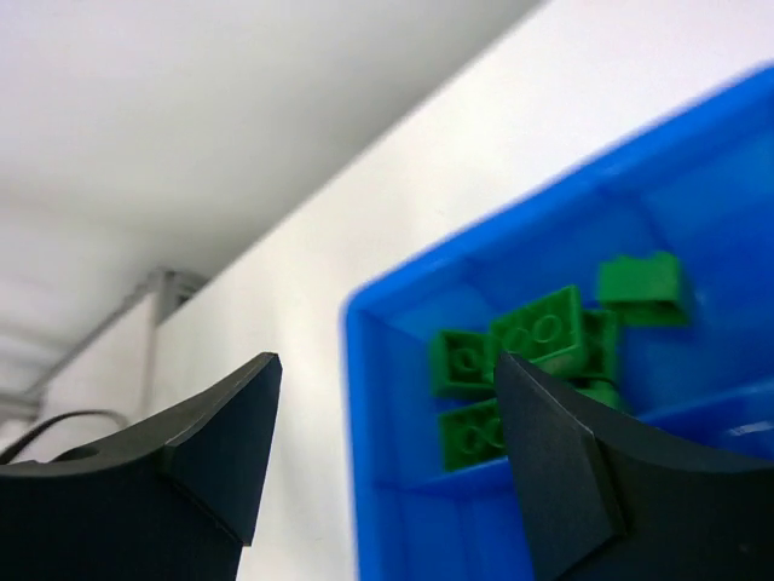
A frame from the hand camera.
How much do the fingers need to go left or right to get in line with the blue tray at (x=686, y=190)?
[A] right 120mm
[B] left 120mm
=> A
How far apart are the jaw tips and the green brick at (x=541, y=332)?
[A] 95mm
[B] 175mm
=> A
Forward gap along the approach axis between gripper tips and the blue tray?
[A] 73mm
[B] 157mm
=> A
